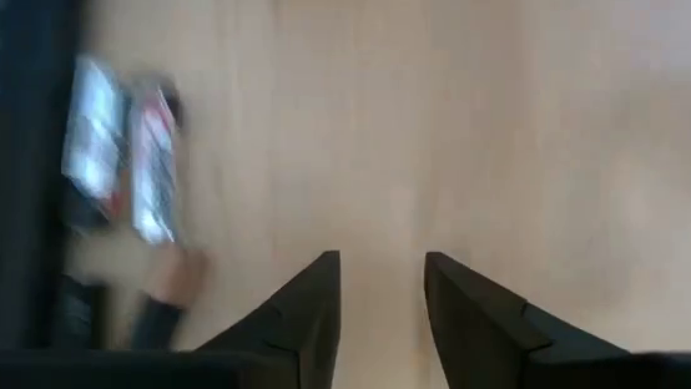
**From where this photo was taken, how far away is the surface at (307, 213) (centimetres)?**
14.0 cm

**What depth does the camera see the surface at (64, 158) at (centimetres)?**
12.4 cm

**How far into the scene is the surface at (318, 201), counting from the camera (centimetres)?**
14.1 cm

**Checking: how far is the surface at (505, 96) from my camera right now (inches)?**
6.0 in

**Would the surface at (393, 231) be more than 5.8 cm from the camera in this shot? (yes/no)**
yes

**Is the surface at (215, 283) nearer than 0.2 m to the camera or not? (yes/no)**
yes

